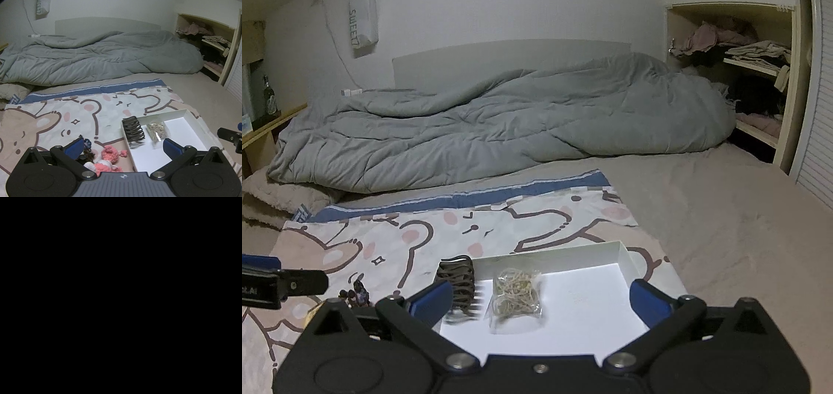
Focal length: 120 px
In this picture, how far from the camera is the cartoon-print cloth at (x=59, y=119) (meters)? Roughly is fine. Use a full sentence.
The depth of the cartoon-print cloth at (x=59, y=119) is 0.45 m.
Please tell me the depth of the rumpled grey duvet at (x=95, y=56) as seen from the camera. Use meters. Roughly is fine. Use a full sentence.
As far as I can tell, the rumpled grey duvet at (x=95, y=56) is 0.82 m from the camera.
For this image, is the wall shelf at (x=213, y=45) less than 2 m away from the camera? (yes/no)
Yes.
